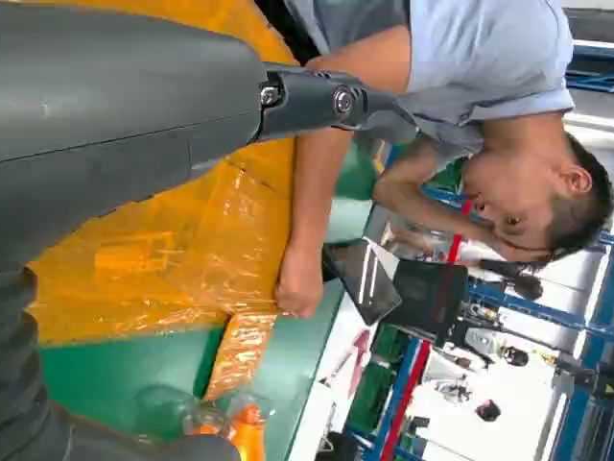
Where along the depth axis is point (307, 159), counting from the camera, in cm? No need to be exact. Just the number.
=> 51
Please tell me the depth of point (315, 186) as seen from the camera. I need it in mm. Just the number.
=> 525
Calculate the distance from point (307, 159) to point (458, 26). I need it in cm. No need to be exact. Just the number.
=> 22
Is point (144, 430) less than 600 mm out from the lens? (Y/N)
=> Y
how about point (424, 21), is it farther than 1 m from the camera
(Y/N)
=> N
